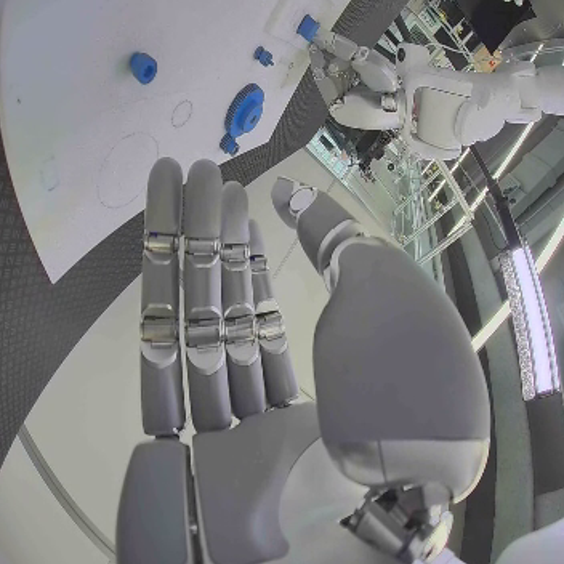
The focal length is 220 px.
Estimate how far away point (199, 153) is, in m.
0.235
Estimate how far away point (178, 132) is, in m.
0.175
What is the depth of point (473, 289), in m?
2.406
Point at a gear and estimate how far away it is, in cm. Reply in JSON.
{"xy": [241, 108], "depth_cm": 22.6}
